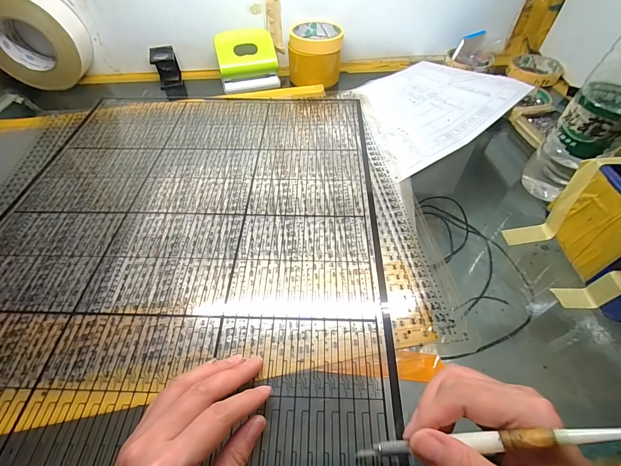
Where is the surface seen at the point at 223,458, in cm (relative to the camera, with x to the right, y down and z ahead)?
(-5.5, 14.2, 19.4)

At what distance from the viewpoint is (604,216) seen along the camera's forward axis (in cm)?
27.4

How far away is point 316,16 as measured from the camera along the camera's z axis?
556 millimetres

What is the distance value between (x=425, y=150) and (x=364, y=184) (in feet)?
0.383

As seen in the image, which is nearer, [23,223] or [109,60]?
[23,223]

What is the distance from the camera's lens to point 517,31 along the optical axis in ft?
2.016

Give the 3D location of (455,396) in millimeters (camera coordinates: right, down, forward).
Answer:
(86, 97, 183)

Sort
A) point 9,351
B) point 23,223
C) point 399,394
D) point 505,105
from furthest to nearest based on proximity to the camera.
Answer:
point 505,105
point 23,223
point 9,351
point 399,394

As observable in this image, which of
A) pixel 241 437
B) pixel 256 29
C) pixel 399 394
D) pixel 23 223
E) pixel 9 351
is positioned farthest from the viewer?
pixel 256 29

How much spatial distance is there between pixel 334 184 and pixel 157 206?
0.211 meters

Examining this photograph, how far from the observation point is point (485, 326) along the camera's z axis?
44.8cm

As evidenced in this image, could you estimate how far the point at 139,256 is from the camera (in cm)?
31.3

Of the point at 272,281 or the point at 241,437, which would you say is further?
the point at 272,281

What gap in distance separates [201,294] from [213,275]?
0.069 feet

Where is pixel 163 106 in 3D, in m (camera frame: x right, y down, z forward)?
(-0.241, -0.207, 0.501)

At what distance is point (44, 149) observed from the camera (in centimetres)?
43.7

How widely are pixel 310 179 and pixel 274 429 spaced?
0.268 meters

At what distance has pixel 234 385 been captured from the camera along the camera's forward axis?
0.718ft

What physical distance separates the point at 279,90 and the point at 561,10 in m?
0.531

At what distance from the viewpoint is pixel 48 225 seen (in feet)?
1.130

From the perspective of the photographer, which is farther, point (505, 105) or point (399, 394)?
point (505, 105)

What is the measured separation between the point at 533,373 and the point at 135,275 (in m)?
0.502

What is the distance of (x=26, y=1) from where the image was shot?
447 millimetres
